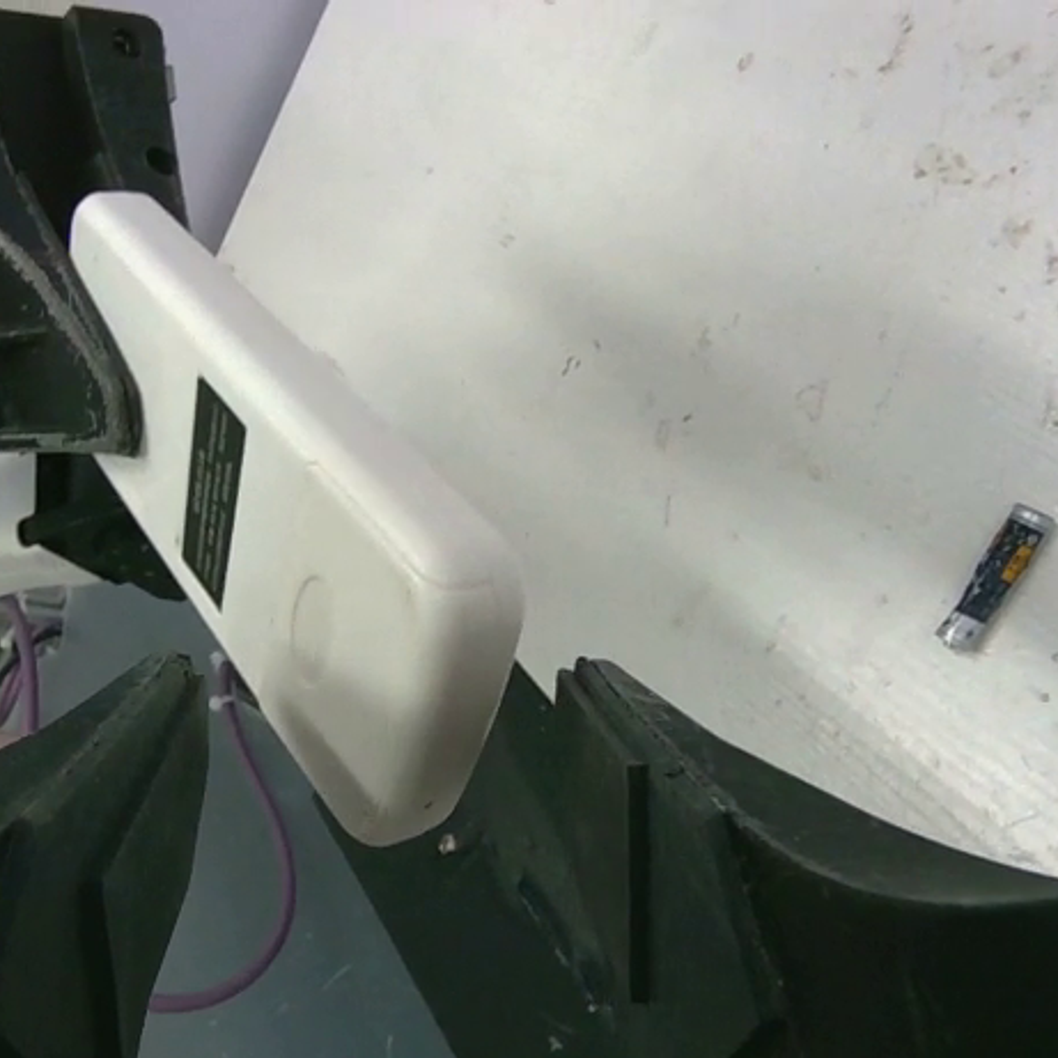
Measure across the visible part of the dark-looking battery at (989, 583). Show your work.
Actual size ≈ 4.3 cm
Opposite edges: (949, 646), (1038, 510)
Size in pixels = √((1038 − 949)² + (646 − 510)²) = 163 px
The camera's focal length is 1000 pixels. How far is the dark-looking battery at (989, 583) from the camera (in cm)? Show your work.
Distance from the camera = focal length × actual size / size in pixels = 1000 × 4.3 / 163 = 26.4 cm
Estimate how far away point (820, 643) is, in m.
0.311
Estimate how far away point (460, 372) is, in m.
0.474
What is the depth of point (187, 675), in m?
0.136
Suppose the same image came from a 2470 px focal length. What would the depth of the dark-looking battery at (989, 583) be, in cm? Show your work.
Distance from the camera = focal length × actual size / size in pixels = 2470 × 4.3 / 163 = 65.2 cm
